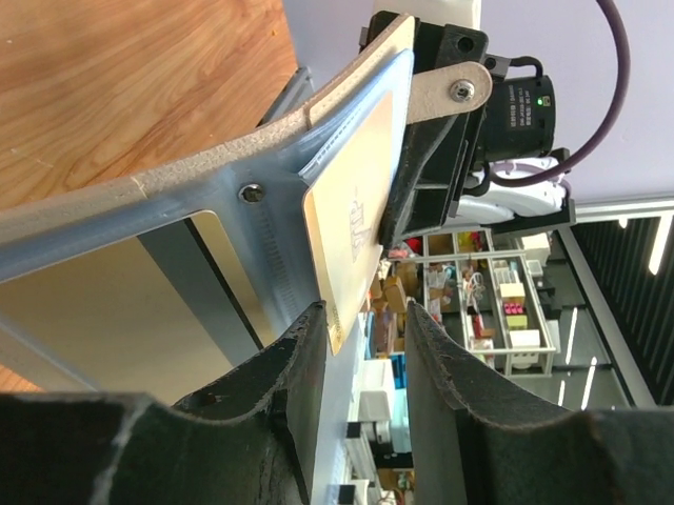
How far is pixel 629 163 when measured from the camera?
0.721m

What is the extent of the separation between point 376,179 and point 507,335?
444.6 cm

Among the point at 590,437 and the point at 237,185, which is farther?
the point at 237,185

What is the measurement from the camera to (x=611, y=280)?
160.06 inches

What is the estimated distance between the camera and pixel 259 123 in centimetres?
49.5

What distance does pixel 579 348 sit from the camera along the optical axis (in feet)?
13.175

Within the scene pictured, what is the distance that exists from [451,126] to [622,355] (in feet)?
14.305

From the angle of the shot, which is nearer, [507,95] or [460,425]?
[460,425]

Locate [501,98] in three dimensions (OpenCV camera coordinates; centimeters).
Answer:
(11.1, -10.3, 29.8)

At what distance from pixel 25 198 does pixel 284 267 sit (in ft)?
0.480

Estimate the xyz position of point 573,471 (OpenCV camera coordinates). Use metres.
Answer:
(0.018, 0.017, 0.034)

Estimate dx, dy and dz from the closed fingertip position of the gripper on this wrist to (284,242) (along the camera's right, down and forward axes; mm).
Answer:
(-24, -22, -20)

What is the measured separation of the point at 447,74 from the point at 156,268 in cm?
14.6

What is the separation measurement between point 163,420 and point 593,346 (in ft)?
15.333

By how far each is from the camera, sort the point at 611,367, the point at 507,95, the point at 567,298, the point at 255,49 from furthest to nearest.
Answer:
1. the point at 567,298
2. the point at 611,367
3. the point at 255,49
4. the point at 507,95

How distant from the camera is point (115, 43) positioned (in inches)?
10.93

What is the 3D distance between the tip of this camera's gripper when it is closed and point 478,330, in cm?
463.6

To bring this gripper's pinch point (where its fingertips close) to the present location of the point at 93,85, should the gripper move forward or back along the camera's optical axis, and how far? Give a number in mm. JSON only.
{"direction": "forward", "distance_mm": 109}

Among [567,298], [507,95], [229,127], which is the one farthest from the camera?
[567,298]

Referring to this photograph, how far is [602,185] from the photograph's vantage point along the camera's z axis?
0.753m

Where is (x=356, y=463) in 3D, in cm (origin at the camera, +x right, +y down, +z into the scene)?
(3.5, 37.2, 79.3)

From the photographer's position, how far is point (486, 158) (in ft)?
1.035

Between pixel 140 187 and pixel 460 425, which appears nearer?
pixel 460 425

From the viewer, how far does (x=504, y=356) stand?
418.7 centimetres

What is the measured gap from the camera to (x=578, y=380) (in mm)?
3913

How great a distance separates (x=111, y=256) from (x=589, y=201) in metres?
0.835

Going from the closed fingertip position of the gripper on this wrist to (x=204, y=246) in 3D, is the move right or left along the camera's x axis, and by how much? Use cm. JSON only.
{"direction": "left", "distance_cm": 4.4}
